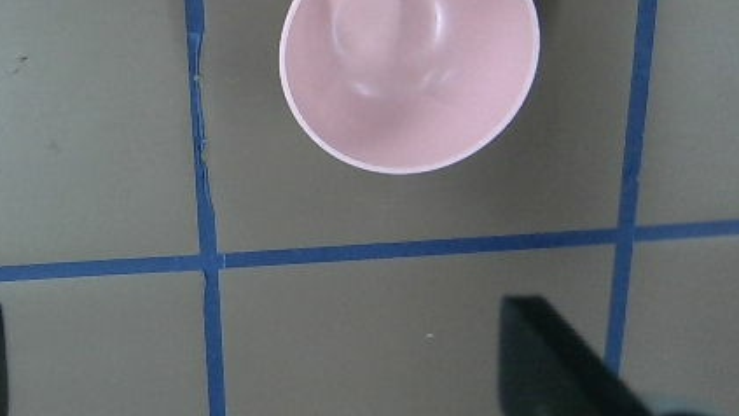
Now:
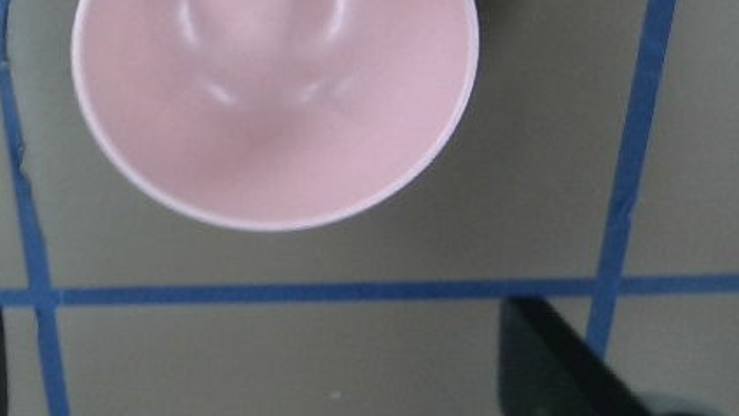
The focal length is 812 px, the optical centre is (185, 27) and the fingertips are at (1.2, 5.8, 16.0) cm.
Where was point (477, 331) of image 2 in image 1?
[534, 277]
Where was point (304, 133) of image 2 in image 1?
[415, 114]
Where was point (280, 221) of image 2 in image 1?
[410, 167]
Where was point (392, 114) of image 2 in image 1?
[478, 95]
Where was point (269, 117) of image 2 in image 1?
[388, 104]
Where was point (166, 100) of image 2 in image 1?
[321, 94]
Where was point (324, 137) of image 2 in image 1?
[429, 114]
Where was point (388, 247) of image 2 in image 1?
[469, 208]
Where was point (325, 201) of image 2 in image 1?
[438, 154]
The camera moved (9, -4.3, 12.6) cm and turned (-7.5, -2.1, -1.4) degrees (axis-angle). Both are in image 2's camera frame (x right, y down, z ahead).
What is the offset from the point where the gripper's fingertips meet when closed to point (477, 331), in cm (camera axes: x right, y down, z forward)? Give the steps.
Match in image 1: (534, 277)
Lens distortion: small
Without the rotation = (534, 277) rotated by (7.5, 2.1, 1.4) degrees = (553, 176)
Parallax in y = 176 - 331 = -155 px
Pixels from centre = 176 - 27 = 149 px
Depth = (focal length * move down - pixels from centre * move ahead) / parallax = (812 * (-4.3) - 149 * 12.6) / (-155) = (-3491.6 - 1877.4) / (-155) = -5369 / (-155) = 34.6 cm
Right of the camera = (x - centre x) * depth / focal length = (477 - 185) * 34.6 / 812 = 12.4 cm
Down from the camera = (y - centre y) * depth / focal length = (331 - 27) * 34.6 / 812 = 13.0 cm
Offset = (right, down, depth) - fingertips = (12.4, 13.0, 34.6) - (1.2, 5.8, 16.0) = (11.2, 7.2, 18.6) cm
Between the fingers? no
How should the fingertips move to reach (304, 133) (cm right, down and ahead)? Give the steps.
Match in image 1: (415, 114)
Lens distortion: small
Without the rotation = (415, 114) rotated by (7.5, 2.1, 1.4) degrees = (445, 14)
Parallax in x = 445 - 304 = 141 px
Pixels from centre = 445 - 185 = 260 px
Depth = (focal length * move right - pixels from centre * move ahead) / parallax = (812 * 9 - 260 * 12.6) / 141 = (7308 - 3276) / 141 = 4032 / 141 = 28.6 cm
Right of the camera = (x - centre x) * depth / focal length = (304 - 185) * 28.6 / 812 = 4.2 cm
Down from the camera = (y - centre y) * depth / focal length = (133 - 27) * 28.6 / 812 = 3.7 cm
Offset = (right, down, depth) - fingertips = (4.2, 3.7, 28.6) - (1.2, 5.8, 16.0) = (3.0, -2.1, 12.6) cm
Between the fingers? no
